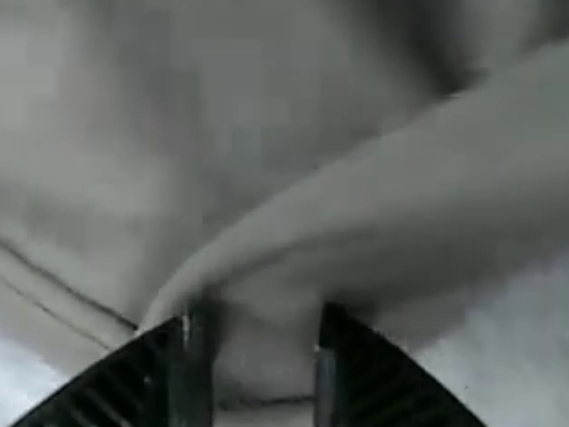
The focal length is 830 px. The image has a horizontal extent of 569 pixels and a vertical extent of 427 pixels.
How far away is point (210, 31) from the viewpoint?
13.6 cm

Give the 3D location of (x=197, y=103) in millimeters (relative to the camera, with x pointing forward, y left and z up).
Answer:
(140, 15, 19)

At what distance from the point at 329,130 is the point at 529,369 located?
0.063 metres

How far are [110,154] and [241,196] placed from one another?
24 mm

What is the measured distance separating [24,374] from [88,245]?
0.122 ft

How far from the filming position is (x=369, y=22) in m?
0.134

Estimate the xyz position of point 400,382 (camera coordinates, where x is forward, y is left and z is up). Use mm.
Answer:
(116, -16, -23)

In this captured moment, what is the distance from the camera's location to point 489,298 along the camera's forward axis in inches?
6.15

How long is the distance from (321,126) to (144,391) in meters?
0.053

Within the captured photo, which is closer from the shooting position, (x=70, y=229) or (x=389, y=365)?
(x=389, y=365)

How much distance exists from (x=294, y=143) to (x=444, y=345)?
49 millimetres

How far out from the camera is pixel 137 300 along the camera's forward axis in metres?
0.152

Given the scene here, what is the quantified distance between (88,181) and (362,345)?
0.184 ft

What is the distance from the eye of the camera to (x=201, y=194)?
14.4cm

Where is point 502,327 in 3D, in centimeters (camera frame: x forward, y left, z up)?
(16.0, -4.1, -2.2)

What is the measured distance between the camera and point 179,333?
0.132 meters

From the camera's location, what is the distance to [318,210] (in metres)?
0.136

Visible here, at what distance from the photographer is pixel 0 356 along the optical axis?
16.7cm

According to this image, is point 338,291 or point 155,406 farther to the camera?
point 338,291

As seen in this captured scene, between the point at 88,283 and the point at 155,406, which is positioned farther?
the point at 88,283

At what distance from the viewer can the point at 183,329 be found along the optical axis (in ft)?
0.437
